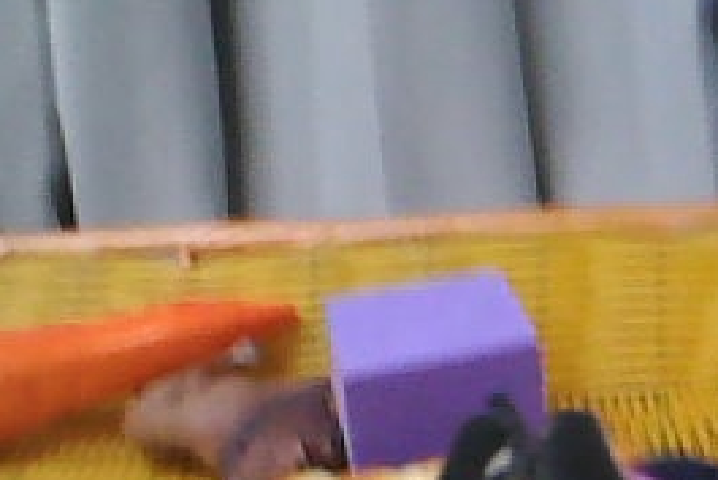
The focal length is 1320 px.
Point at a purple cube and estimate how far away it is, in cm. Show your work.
Position in the image: (421, 351)
Opposite edges: (333, 386), (539, 350)
Size in pixels = sqrt((539 - 333)^2 + (386 - 350)^2) = 209 px
True size ≈ 6.0 cm
Distance from the camera = focal length * true size / size in pixels = 1320 * 6.0 / 209 = 37.9 cm
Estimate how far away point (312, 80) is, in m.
0.675
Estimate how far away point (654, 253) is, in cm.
48.7
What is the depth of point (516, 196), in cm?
68.2
